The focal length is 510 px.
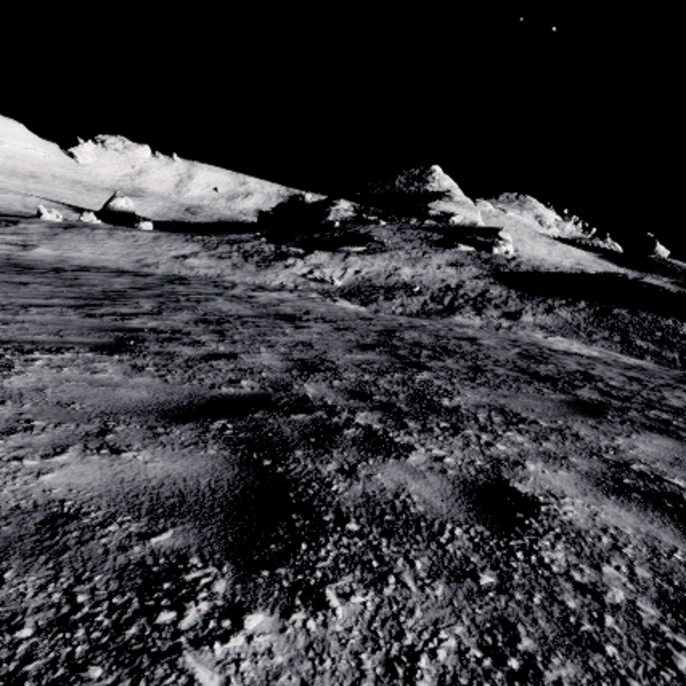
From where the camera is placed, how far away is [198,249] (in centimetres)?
3379

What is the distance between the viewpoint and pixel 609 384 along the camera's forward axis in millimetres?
8356

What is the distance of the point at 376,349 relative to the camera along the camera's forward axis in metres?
8.90

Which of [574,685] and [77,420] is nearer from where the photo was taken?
[574,685]

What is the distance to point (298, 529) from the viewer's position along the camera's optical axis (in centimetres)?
181

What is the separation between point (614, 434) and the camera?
446cm

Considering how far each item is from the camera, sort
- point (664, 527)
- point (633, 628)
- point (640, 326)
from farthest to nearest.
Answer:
point (640, 326), point (664, 527), point (633, 628)

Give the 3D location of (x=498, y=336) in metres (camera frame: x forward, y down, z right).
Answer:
(17.80, -0.16, 5.30)

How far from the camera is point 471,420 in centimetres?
421

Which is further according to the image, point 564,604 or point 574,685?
point 564,604

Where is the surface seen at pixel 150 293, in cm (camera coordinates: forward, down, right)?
(1352, -127, -508)

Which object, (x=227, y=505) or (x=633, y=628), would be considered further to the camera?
(x=227, y=505)

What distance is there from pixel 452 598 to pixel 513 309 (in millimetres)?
28529

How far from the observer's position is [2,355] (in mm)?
3938

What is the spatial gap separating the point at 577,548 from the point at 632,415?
14.0 feet

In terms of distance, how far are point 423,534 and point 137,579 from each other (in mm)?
1073

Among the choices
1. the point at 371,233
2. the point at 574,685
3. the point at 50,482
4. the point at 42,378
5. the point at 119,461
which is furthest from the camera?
the point at 371,233

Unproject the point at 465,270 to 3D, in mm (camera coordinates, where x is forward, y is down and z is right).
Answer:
(41851, -5587, 9649)

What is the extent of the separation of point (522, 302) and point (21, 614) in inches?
1225

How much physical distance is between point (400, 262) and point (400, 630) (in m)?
40.9

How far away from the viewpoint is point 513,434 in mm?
3898

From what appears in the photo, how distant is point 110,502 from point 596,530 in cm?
201

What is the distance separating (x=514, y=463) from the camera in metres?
3.11
